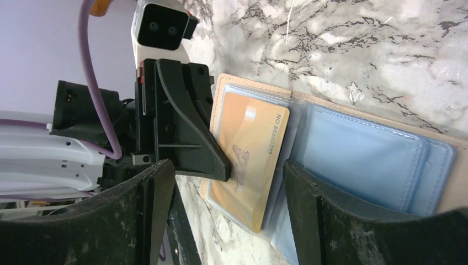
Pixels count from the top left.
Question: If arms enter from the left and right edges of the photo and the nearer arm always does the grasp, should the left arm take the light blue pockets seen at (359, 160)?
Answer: no

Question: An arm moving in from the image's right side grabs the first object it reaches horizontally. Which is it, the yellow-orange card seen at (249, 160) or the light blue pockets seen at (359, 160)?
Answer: the light blue pockets

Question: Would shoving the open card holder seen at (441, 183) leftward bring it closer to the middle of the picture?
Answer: yes

